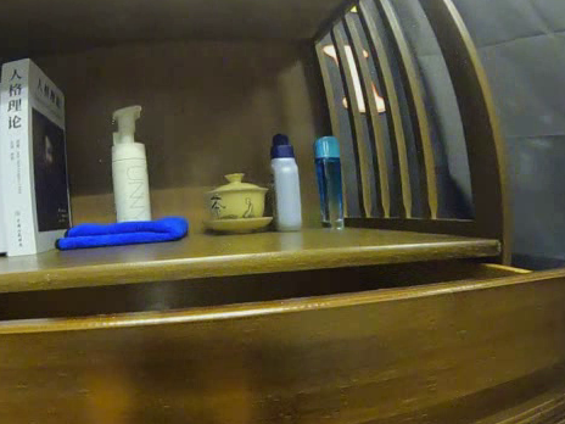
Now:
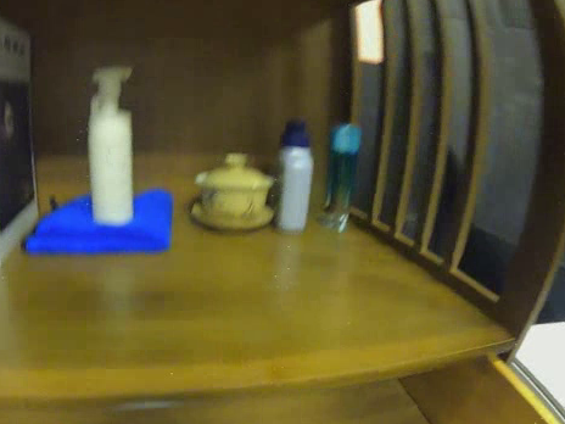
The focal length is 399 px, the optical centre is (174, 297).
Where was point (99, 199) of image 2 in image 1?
[122, 209]
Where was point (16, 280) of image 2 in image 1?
[49, 262]
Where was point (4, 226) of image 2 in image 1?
[42, 229]
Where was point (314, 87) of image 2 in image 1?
[298, 118]
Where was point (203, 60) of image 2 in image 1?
[202, 107]
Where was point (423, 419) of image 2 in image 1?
hidden
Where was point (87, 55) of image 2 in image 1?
[107, 103]
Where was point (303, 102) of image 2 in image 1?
[291, 133]
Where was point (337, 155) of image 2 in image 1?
[322, 163]
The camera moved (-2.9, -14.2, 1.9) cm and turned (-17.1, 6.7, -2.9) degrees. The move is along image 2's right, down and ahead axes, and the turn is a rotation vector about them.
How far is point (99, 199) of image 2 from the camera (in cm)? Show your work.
Same point in image 1: (122, 209)
Lens distortion: too large to triangulate
Estimated depth ≈ 37.8 cm
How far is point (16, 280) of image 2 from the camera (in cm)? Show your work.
Same point in image 1: (49, 262)
Lens distortion: too large to triangulate
Estimated depth ≈ 30.4 cm
